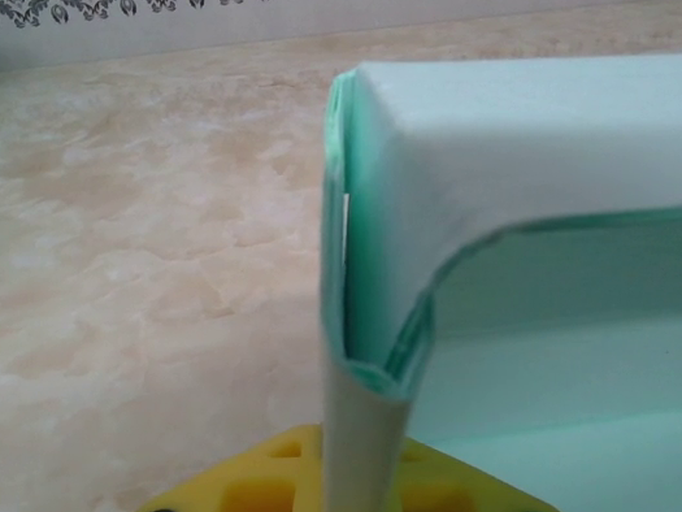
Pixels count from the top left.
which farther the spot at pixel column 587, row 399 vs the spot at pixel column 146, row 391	spot at pixel column 146, row 391
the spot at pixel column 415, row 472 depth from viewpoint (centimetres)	7.3
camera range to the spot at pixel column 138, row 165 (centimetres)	30.6
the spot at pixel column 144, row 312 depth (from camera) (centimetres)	20.7
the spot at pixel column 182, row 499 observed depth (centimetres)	6.5
